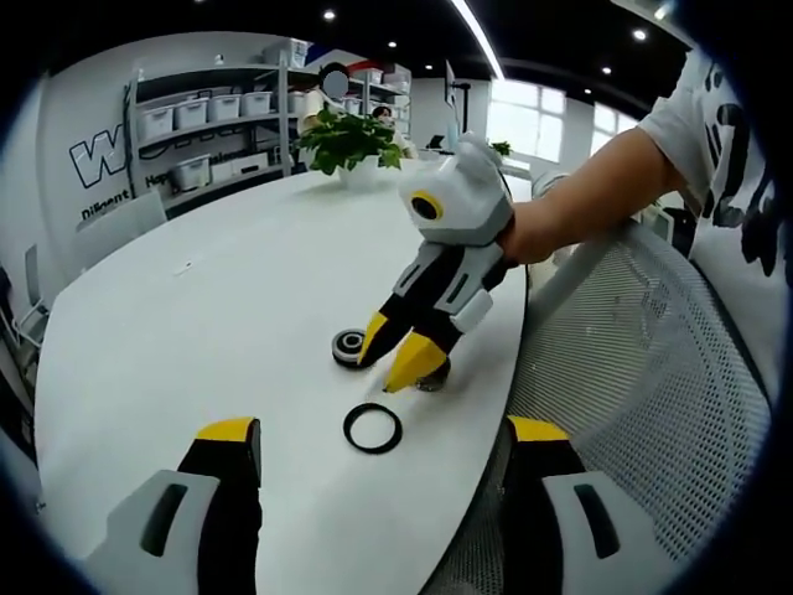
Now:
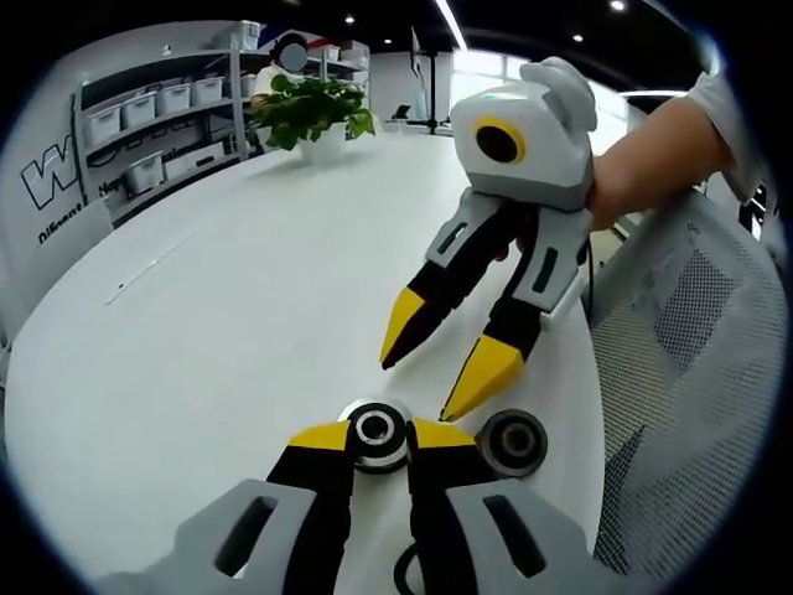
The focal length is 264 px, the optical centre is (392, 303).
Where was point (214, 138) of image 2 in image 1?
[259, 148]
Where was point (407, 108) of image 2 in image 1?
[440, 138]
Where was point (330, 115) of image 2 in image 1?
[364, 149]
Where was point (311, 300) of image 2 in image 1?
[333, 285]
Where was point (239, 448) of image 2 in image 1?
[276, 353]
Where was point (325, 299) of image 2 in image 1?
[342, 285]
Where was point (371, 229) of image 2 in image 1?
[381, 246]
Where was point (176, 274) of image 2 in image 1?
[237, 261]
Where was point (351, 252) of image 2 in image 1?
[364, 260]
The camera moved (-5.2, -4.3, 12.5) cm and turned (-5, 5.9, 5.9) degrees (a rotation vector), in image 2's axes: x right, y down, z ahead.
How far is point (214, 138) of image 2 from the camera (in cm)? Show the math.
In image 1: (259, 148)
Lens distortion: too large to triangulate
Depth ~ 172.4 cm
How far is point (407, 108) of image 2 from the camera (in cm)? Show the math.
In image 1: (440, 138)
Lens distortion: too large to triangulate
Depth ~ 159.8 cm
